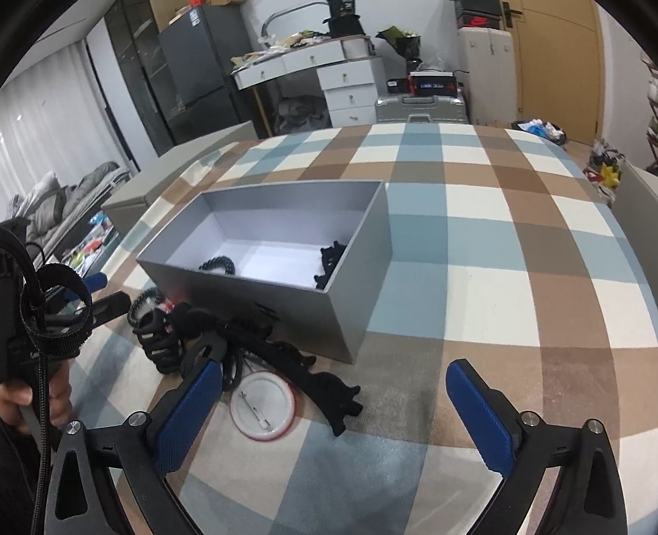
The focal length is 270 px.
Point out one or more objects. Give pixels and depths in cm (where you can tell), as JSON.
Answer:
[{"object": "open grey cardboard box", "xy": [350, 311], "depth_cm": 13.4}, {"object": "dark clip", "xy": [331, 258]}]

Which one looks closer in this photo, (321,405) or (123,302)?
(321,405)

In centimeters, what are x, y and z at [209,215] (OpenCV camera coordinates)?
(-12.4, -5.5, 25.8)

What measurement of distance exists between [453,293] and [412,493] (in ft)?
0.41

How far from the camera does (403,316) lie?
16.5 cm

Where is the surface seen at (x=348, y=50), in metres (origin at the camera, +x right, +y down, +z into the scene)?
(0.105, -1.284, 1.211)

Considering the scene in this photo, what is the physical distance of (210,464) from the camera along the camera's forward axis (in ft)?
0.39

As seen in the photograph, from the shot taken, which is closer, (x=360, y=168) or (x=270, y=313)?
(x=270, y=313)

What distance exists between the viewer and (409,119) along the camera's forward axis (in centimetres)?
118.8

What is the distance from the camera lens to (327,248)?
214 millimetres

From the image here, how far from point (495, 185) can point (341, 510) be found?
315 mm

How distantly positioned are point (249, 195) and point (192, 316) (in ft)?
0.39

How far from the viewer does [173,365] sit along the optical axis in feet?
0.52

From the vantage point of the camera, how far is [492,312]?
0.487ft

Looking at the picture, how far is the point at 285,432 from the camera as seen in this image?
0.419ft

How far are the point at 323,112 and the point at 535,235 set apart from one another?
194.9 centimetres

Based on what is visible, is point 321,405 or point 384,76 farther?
point 384,76

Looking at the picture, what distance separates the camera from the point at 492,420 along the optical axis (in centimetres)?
6.2
